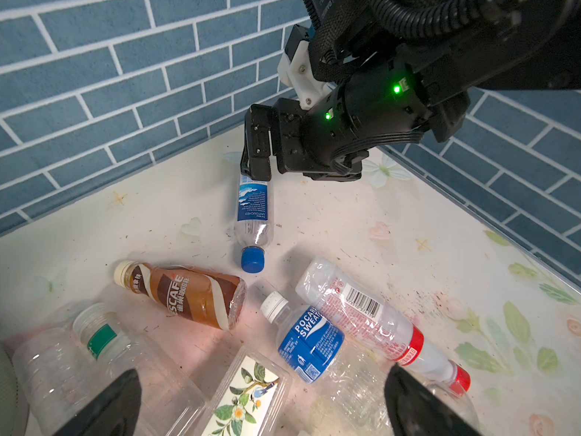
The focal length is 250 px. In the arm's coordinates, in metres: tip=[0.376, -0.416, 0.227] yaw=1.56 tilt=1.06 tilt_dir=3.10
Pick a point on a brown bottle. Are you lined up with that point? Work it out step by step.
Brown bottle: at (200, 294)
Spot straight below the gripper: (247, 401)
Gap right in the image ≈ -0.054 m
Gap up in the image ≈ 0.093 m
Image right, in the arm's axes = (cos(yaw), sin(yaw)) = (cos(1.56), sin(1.56)) = (0.011, 1.000)
Image up, in the arm's axes = (-sin(yaw), cos(yaw)) = (-1.000, 0.011)
Move = gap right · image right + gap up · image up = -0.054 · (0.011, 1.000) + 0.093 · (-1.000, 0.011) = (-0.094, -0.053) m
Target = tip + move = (0.376, -0.416) + (-0.094, -0.053) = (0.282, -0.469) m
Distance to move = √((-0.094)² + (-0.053)²) = 0.108 m
Lined up (within 0.02 m)? 0.108 ≥ 0.02, so no
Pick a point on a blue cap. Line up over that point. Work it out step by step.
Blue cap: at (252, 254)
Spot straight below the gripper: (247, 401)
Gap right in the image ≈ 0.003 m
Gap up in the image ≈ 0.154 m
Image right, in the arm's axes = (cos(yaw), sin(yaw)) = (cos(1.56), sin(1.56)) = (0.011, 1.000)
Image up, in the arm's axes = (-sin(yaw), cos(yaw)) = (-1.000, 0.011)
Move = gap right · image right + gap up · image up = 0.003 · (0.011, 1.000) + 0.154 · (-1.000, 0.011) = (-0.154, 0.005) m
Target = tip + move = (0.376, -0.416) + (-0.154, 0.005) = (0.222, -0.411) m
Distance to move = √((-0.154)² + 0.005²) = 0.154 m
Lined up to begin with (within 0.02 m)? 0.154 ≥ 0.02, so no
